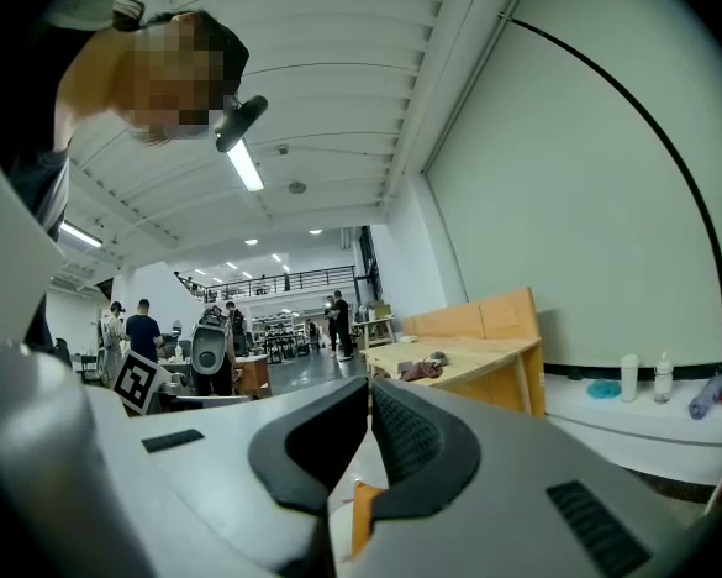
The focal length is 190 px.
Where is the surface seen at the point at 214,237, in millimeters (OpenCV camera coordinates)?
(-2529, -874, 2699)

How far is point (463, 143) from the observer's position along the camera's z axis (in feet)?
4.030

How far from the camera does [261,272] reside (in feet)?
15.051

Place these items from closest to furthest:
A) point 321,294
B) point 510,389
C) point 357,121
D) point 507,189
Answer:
point 510,389, point 507,189, point 357,121, point 321,294

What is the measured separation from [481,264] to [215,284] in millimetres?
5899

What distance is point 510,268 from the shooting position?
3.563ft

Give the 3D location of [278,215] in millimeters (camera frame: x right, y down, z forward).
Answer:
(-1364, -1202, 2822)

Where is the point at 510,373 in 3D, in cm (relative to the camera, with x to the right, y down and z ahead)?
(89.7, 51.5, 88.0)

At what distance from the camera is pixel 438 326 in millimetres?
1745

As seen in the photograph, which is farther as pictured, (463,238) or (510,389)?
(463,238)

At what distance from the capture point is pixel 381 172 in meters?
2.293

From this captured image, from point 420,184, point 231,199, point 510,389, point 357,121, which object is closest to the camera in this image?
point 510,389

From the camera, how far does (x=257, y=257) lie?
13.836 feet

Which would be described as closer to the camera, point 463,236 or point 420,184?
point 463,236

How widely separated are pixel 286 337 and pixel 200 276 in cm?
291.4

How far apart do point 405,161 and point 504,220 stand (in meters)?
1.369

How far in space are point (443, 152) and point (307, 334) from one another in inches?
187.47

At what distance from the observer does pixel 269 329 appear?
15.434 ft

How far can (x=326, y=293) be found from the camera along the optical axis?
4.798 meters

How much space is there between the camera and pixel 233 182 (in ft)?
6.300

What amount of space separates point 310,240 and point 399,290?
277.1 cm

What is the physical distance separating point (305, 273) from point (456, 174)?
13.651 ft

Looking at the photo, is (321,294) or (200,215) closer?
(200,215)
